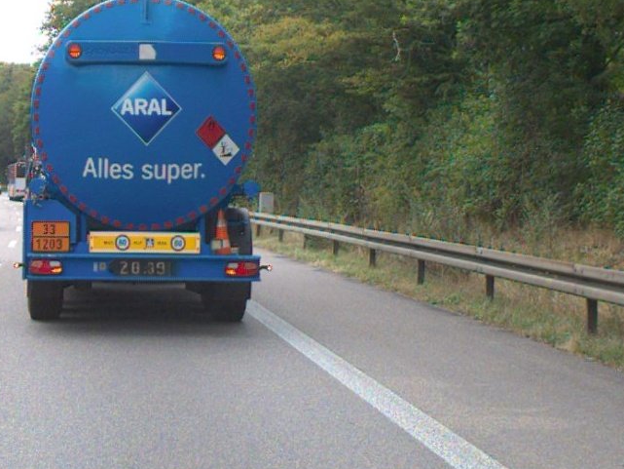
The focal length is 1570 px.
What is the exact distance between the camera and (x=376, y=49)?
137 ft

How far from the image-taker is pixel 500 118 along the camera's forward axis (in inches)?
1275

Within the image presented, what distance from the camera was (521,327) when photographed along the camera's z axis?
17.7 metres

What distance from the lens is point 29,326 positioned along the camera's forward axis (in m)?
16.8

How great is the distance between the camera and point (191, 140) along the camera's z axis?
15.6 meters

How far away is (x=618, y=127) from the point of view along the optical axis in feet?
91.9

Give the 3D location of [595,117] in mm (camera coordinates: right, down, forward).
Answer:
(5203, -2071, 29877)

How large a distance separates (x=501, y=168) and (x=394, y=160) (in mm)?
10536

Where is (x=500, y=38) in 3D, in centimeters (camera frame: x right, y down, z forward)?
(386, -385, 3290)

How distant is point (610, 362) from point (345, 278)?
11.8 m

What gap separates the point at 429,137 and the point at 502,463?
31.4 metres

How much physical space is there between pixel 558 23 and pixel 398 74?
1170 centimetres

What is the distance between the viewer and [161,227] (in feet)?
51.4

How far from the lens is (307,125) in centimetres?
5534

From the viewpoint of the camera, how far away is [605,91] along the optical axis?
3194cm

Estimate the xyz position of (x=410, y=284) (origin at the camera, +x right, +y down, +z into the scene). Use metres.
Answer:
(1.48, 0.71, 24.24)
